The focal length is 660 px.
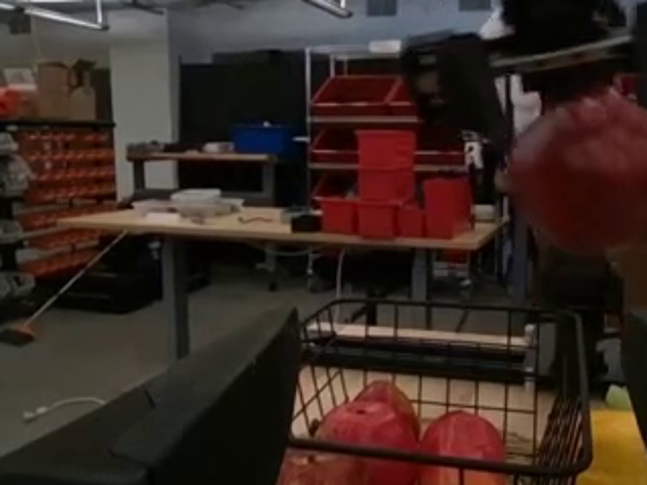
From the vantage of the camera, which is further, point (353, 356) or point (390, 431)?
point (353, 356)

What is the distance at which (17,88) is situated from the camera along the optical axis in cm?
450.8

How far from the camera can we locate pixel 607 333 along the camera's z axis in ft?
2.332

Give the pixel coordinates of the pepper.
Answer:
[591,171]

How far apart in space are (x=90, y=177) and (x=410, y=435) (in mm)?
4742

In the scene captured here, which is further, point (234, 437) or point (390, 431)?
point (390, 431)

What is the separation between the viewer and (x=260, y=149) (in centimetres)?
433.9

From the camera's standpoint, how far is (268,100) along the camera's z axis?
4741 millimetres

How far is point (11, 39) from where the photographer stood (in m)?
5.971

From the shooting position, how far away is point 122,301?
4437 millimetres

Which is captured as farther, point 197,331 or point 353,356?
point 197,331

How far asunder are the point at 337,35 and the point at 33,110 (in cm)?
238.4

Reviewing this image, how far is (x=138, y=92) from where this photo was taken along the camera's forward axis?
5.726m

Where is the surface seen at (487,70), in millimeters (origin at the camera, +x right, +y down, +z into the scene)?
(93, -98, 361)

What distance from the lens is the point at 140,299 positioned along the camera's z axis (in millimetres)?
4508

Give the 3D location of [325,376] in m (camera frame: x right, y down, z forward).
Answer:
(0.005, 0.159, 0.792)

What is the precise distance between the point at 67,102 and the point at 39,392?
2.277m

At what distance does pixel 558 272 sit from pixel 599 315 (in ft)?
0.220
